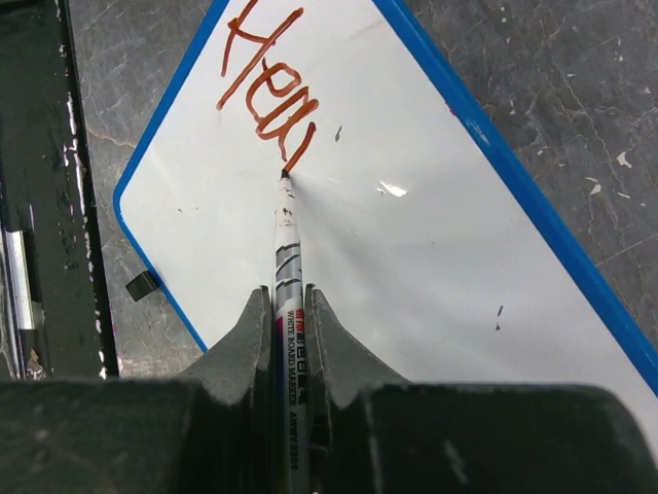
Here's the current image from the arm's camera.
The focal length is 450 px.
Give me the depth of the surface at 45,452. (in cm) Format: JSON
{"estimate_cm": 2.9}

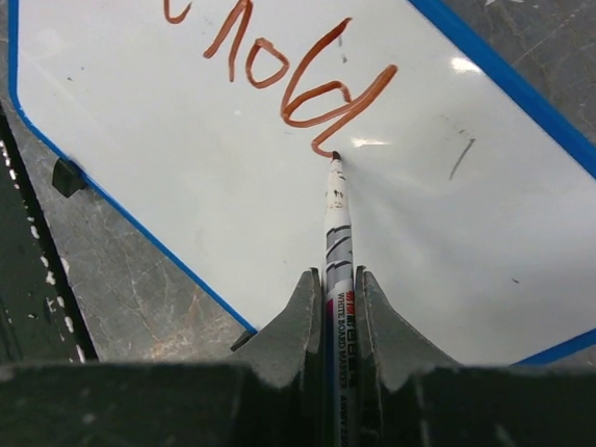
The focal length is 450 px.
Give me the depth of the surface at 449,61. (in cm) Format: JSON
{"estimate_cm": 13.8}

